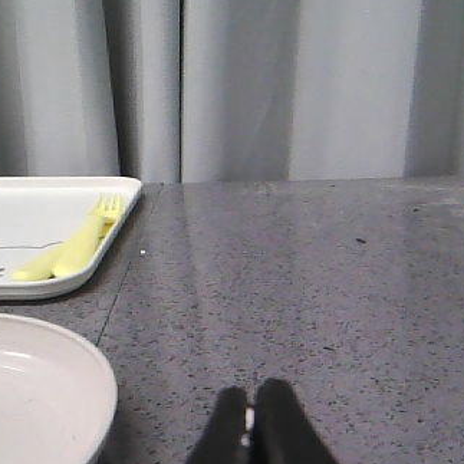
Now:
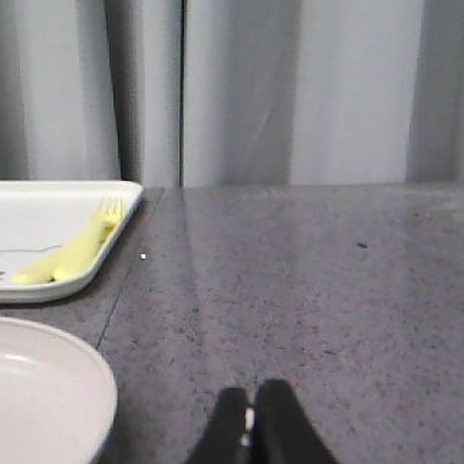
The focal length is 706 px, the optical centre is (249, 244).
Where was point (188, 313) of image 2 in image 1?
[188, 310]
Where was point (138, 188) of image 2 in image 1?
[137, 184]
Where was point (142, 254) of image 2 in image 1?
[142, 251]
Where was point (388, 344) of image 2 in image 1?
[387, 340]
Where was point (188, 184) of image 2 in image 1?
[187, 180]
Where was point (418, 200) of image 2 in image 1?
[417, 195]
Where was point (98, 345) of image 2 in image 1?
[98, 342]
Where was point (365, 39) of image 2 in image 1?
[364, 34]
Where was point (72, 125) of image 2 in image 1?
[71, 121]
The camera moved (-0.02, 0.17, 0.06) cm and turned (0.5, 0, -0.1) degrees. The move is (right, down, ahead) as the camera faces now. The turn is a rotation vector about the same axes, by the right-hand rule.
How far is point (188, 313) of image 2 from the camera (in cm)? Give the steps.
Match in image 1: (188, 310)
Lens distortion: small
Without the rotation = (188, 310) rotated by (-0.5, 0, 0.1) degrees = (188, 316)
Disparity in y = 316 - 313 = 3 px, too small to triangulate
Depth by eye: about 42.5 cm
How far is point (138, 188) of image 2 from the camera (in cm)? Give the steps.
Match in image 1: (137, 184)
Lens distortion: small
Without the rotation = (137, 184) rotated by (-0.5, 0, 0.1) degrees = (137, 190)
Disparity in y = 190 - 188 = 2 px, too small to triangulate
Depth by eye: about 65.4 cm
